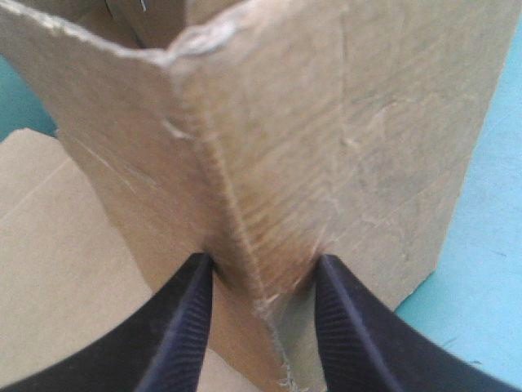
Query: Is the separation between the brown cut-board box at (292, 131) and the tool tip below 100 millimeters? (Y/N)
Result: Y
